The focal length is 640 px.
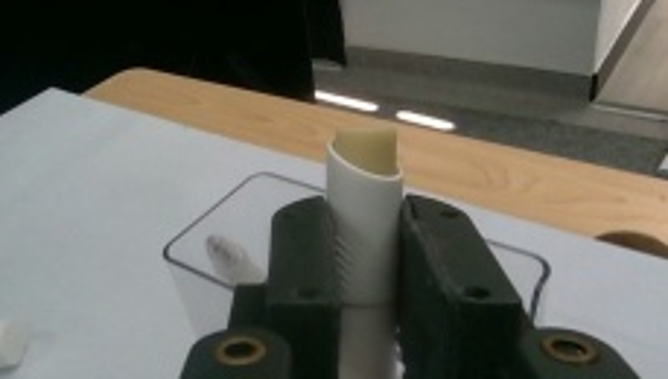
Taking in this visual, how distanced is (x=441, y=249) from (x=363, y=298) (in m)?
0.02

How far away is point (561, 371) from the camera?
0.220 feet

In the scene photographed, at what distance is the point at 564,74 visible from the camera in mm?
1676

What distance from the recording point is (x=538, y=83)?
1.72 m

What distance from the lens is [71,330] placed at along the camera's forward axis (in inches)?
13.79

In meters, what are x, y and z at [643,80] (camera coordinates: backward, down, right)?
(-1.713, -0.287, 0.814)

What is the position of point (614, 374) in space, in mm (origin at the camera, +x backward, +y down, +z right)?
(-67, 20, 30)

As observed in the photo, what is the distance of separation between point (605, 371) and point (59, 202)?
17.92 inches

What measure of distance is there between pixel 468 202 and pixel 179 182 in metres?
0.21

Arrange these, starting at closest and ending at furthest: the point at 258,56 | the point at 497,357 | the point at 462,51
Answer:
the point at 497,357
the point at 258,56
the point at 462,51

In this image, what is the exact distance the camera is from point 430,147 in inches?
19.24

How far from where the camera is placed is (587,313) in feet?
1.03

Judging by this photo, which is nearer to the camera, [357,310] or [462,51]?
[357,310]

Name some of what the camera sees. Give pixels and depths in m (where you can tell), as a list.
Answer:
- thin white tube (363, 304): 0.101 m
- clear plastic organizer (223, 249)

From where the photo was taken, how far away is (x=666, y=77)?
5.626 ft

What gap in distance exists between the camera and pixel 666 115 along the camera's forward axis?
5.170 feet

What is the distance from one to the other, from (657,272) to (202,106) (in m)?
0.41

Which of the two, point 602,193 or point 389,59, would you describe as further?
point 389,59
